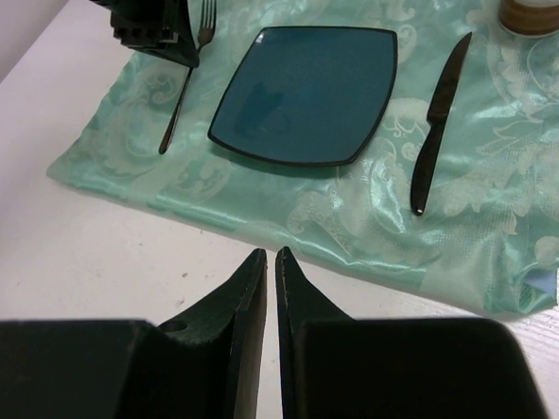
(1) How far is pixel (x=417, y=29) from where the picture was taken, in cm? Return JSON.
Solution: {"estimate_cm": 40}
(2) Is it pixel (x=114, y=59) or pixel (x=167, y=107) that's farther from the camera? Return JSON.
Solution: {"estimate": "pixel (x=114, y=59)"}
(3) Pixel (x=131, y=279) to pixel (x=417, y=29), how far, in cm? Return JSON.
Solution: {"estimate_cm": 41}
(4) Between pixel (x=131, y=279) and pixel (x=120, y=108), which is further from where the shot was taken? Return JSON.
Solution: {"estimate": "pixel (x=120, y=108)"}
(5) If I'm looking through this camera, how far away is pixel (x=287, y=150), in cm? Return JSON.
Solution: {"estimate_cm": 37}
